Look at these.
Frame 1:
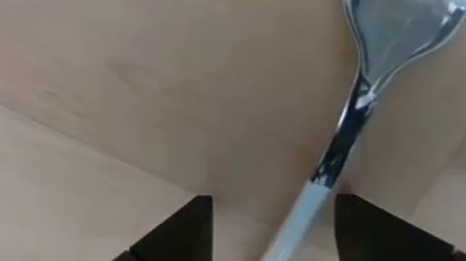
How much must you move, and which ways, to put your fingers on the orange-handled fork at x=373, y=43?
Right: 20 mm / up: 41 mm / back: 2 mm.
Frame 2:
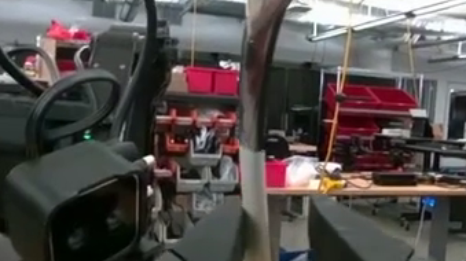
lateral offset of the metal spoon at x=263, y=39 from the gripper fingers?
Left: 3 mm.
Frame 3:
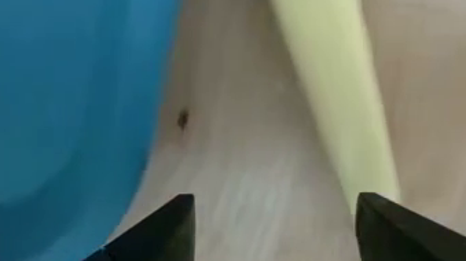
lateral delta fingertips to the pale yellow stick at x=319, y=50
Right: 11 mm.
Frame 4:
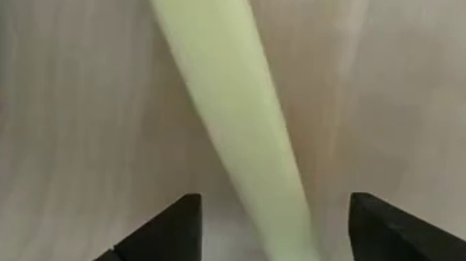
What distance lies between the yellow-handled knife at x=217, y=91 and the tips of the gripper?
Approximately 32 mm.
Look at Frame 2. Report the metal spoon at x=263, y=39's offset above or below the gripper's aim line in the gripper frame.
Up: 41 mm.
